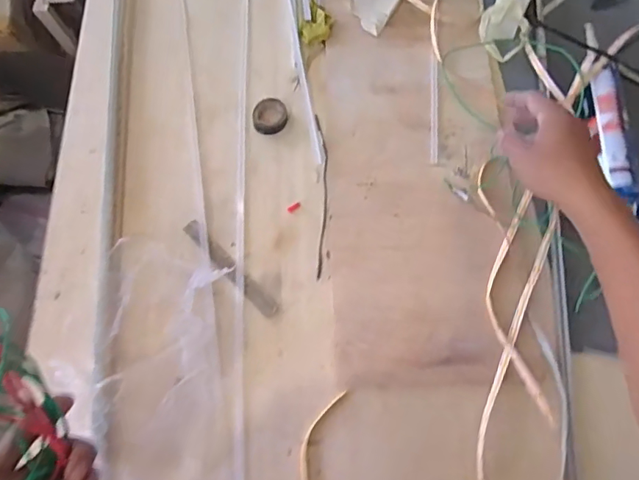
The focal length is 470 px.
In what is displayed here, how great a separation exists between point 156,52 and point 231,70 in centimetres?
12.0

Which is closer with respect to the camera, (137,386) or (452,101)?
(137,386)

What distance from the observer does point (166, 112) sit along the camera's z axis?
68.7cm

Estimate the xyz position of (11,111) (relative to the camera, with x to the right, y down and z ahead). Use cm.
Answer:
(-74.3, -31.0, 115.0)

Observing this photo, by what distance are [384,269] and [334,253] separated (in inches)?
2.69

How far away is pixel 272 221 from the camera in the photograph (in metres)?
0.64

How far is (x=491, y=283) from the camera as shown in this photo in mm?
601

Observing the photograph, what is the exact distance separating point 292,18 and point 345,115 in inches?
7.60

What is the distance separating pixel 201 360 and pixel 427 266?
0.30 meters

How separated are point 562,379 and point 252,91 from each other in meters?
0.57

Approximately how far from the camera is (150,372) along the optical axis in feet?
1.77

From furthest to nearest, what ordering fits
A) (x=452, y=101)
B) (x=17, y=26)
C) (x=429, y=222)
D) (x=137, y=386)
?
(x=17, y=26)
(x=452, y=101)
(x=429, y=222)
(x=137, y=386)

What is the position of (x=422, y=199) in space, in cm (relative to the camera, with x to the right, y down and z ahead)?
(14.2, -5.6, 64.4)

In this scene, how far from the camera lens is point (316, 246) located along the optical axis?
2.046 ft

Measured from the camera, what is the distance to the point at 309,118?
0.68 metres

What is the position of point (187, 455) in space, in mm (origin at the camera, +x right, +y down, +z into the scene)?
(-147, 240, 528)

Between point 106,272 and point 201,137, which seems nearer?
point 106,272

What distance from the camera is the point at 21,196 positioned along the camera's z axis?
1145 mm

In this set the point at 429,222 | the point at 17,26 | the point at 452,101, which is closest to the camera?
the point at 429,222

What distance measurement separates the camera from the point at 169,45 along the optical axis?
0.73 metres

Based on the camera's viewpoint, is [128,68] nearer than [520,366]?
No

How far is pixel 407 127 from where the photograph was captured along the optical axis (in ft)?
2.24

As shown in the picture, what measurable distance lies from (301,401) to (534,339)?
0.971ft
